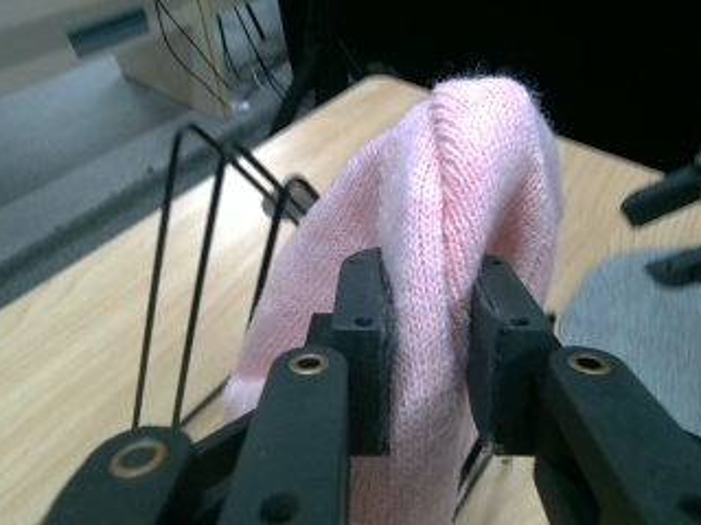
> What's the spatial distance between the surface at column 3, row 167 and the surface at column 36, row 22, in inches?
21.1
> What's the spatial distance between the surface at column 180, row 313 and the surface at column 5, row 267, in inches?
43.0
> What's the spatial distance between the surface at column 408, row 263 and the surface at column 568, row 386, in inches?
1.5
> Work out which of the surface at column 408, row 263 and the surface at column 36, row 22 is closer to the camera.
surface at column 408, row 263
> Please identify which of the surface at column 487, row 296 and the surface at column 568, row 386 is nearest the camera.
surface at column 568, row 386
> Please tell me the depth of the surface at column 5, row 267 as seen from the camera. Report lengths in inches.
46.5
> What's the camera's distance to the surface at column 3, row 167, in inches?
57.1
